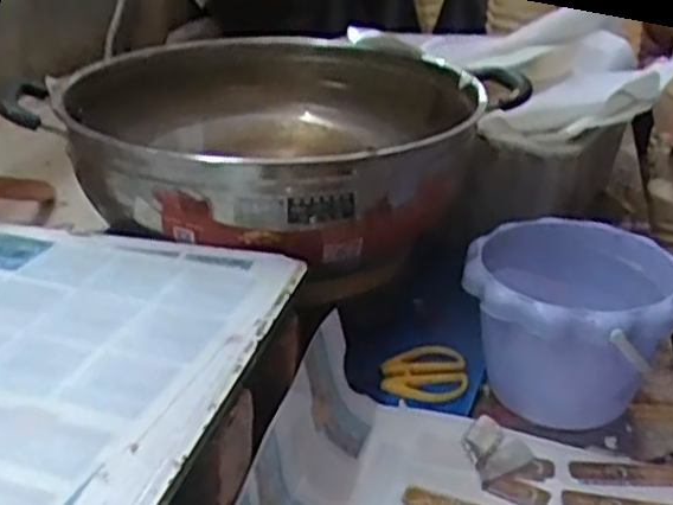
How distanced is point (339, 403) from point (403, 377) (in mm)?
73

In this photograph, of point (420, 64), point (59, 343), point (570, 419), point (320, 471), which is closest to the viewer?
point (59, 343)

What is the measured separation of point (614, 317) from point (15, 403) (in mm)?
345

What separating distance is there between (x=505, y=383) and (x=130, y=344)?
28.5 centimetres

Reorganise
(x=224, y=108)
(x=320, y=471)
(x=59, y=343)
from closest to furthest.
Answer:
(x=59, y=343) → (x=320, y=471) → (x=224, y=108)

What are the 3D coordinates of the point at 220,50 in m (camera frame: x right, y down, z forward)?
(-0.101, -0.177, 0.748)

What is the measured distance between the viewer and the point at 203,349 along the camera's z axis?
457 mm

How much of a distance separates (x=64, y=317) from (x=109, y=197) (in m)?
0.122

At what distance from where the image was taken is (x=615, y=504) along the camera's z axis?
1.795ft

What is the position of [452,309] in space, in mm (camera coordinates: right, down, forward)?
(101, 50, 744)

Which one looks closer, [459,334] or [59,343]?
[59,343]

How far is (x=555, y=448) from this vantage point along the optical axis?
587mm

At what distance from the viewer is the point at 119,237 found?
0.576m

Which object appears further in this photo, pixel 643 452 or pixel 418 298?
pixel 418 298

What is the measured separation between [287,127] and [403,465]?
0.322m

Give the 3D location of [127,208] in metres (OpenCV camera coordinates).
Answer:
(-0.140, -0.030, 0.574)

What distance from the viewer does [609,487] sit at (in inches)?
22.09

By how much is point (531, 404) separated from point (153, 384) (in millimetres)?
298

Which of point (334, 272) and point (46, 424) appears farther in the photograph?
point (334, 272)

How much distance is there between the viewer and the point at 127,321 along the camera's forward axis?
480 mm

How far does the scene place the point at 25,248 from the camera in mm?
563

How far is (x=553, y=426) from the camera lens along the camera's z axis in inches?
24.29

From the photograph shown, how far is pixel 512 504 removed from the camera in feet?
1.794
